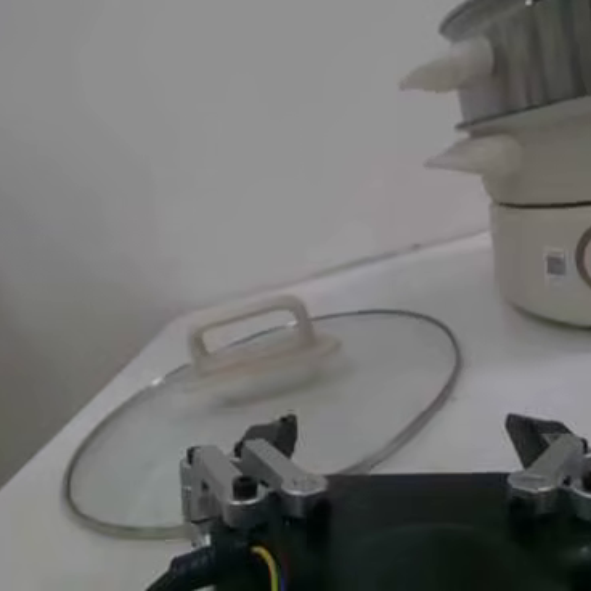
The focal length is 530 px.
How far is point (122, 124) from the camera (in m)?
0.672
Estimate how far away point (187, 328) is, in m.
0.667
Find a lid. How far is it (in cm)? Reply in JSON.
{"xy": [355, 370], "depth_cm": 39.8}
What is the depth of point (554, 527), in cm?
14.1
